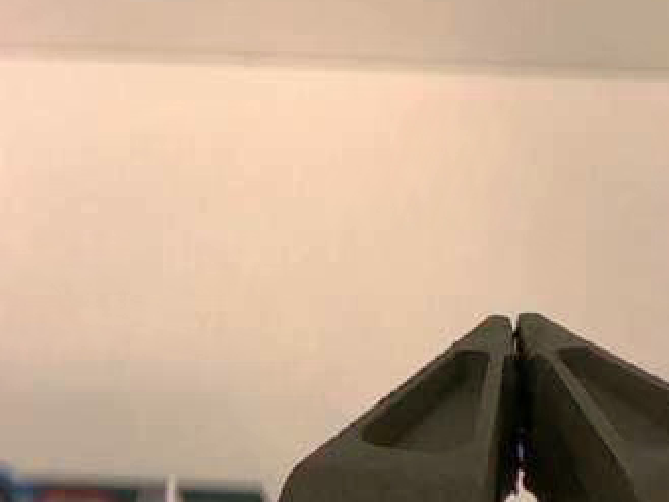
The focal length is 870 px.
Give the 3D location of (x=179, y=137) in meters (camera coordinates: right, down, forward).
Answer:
(-0.104, -0.080, 0.619)

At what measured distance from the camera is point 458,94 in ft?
2.009

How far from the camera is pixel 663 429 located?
90 millimetres

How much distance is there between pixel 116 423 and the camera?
0.488 meters

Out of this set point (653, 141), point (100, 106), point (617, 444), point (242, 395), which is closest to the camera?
point (617, 444)

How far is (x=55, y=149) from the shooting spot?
62.4cm

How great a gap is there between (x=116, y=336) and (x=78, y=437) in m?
0.062

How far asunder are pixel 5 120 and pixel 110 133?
80 mm

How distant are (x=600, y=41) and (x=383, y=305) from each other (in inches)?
9.98

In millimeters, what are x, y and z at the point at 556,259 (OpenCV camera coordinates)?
(136, 5, 517)

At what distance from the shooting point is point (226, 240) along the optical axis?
0.556 meters

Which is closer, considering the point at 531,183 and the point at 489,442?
the point at 489,442

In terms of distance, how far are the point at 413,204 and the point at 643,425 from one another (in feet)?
1.527

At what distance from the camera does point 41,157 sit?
0.622 metres

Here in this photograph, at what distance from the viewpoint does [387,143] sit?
590 millimetres

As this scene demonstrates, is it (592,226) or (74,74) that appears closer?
(592,226)

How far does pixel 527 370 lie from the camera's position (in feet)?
0.394

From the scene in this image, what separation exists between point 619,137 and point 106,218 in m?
0.343

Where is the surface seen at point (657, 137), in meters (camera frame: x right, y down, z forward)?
(0.222, -0.078, 0.566)

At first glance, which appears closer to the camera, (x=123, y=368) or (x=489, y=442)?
(x=489, y=442)

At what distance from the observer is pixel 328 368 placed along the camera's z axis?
0.489m

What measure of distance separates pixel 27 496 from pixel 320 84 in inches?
13.62

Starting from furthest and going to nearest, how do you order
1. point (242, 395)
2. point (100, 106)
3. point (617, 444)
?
point (100, 106) → point (242, 395) → point (617, 444)
